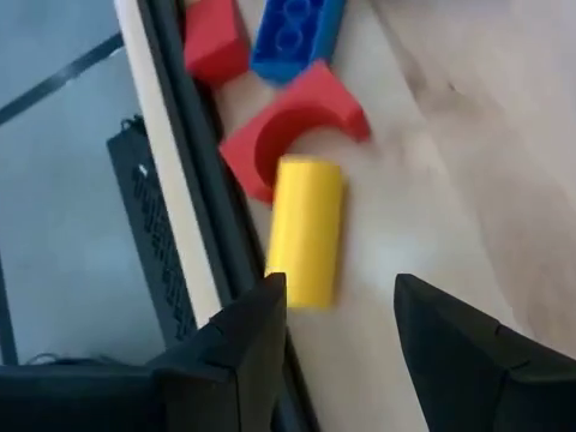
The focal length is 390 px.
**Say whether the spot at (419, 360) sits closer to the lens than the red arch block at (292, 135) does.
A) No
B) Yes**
B)

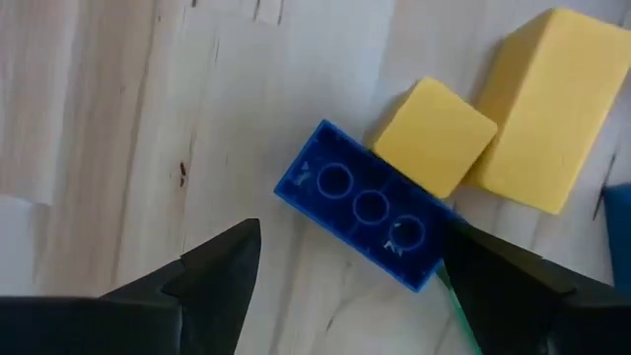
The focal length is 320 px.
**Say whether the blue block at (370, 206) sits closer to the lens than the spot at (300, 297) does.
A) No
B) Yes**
B)

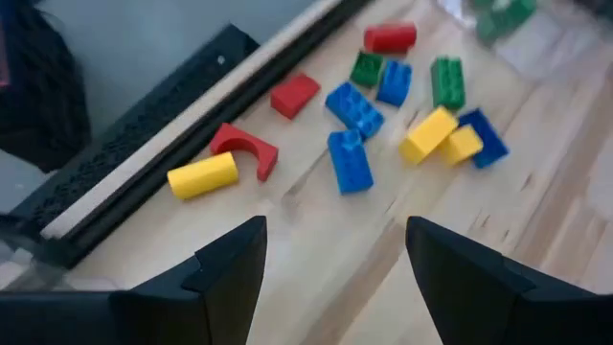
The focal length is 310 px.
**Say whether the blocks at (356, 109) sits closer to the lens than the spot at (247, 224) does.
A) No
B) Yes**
A)

